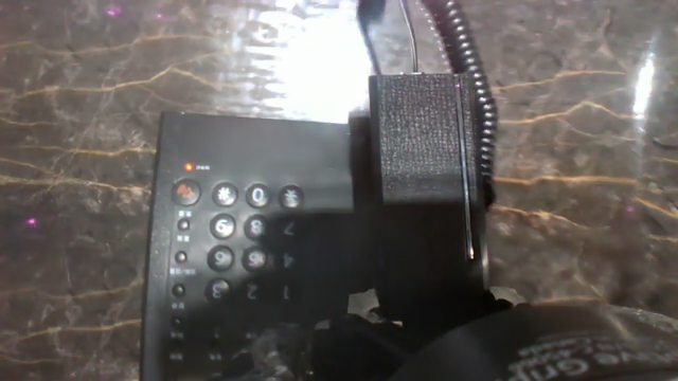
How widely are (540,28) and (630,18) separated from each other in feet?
0.194

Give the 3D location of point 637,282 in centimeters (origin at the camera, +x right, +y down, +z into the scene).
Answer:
(19.5, 5.9, 32.3)

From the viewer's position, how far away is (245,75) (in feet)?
0.950

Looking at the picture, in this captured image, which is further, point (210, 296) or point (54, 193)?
point (54, 193)

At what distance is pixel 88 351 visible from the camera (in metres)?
0.301

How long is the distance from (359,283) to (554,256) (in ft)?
0.453

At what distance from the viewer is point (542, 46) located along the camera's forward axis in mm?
301

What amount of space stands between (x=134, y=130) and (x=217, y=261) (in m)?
0.099

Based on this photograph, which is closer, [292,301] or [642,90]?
[292,301]

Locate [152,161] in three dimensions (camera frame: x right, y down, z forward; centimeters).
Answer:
(-11.7, -2.0, 29.1)

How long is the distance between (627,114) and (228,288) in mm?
270

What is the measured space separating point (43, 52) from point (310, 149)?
0.546ft

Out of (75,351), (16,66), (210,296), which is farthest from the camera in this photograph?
(75,351)

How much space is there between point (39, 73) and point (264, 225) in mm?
162

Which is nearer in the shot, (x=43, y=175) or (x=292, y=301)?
(x=292, y=301)

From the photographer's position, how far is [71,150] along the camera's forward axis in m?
0.287

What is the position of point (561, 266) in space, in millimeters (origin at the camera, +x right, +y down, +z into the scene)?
(142, 48, 317)

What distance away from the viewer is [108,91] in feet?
0.936

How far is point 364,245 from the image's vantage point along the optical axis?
271 millimetres

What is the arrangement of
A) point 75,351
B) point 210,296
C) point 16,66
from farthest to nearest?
point 75,351 > point 16,66 > point 210,296

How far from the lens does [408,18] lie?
0.294 meters

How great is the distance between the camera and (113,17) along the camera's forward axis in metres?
0.281

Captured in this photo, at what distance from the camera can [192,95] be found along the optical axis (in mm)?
289
